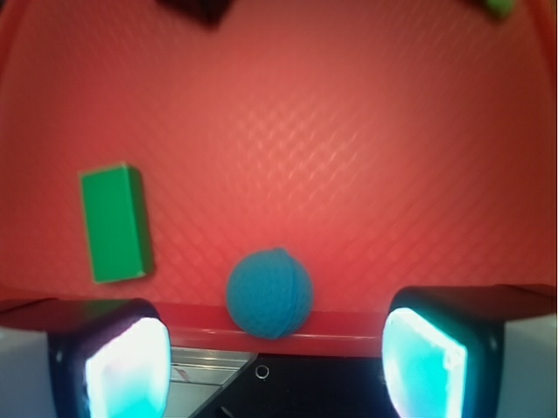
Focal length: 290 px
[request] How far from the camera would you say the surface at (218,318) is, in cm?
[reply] around 15.0 cm
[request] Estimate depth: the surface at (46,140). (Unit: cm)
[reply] around 17.4 cm
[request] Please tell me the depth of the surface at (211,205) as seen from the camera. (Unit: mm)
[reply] around 170 mm
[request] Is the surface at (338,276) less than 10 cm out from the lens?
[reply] no
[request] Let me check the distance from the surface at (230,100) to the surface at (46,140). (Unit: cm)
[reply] around 12.1 cm
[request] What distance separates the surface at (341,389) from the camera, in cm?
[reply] around 13.1 cm
